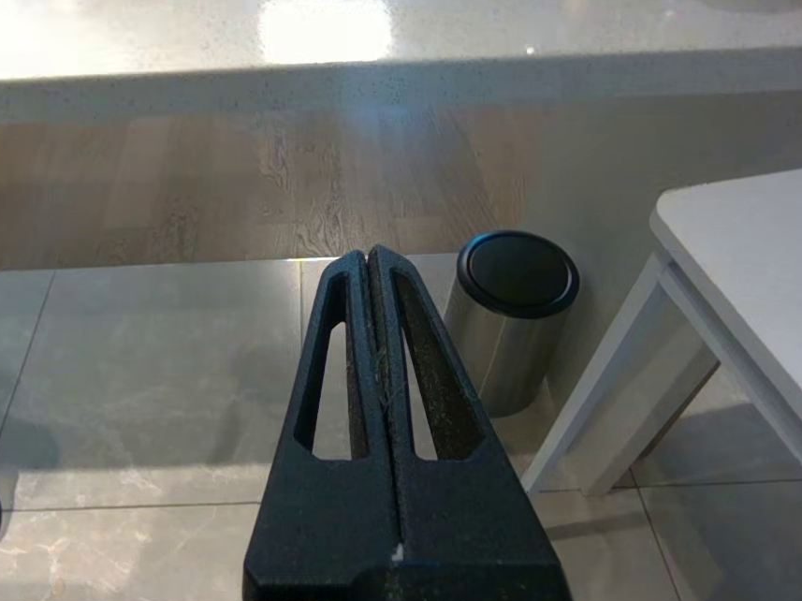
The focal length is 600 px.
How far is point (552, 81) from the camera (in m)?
0.445
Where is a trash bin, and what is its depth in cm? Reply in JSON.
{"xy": [515, 289], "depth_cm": 97.4}
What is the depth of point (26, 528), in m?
1.026
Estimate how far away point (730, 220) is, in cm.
46.5
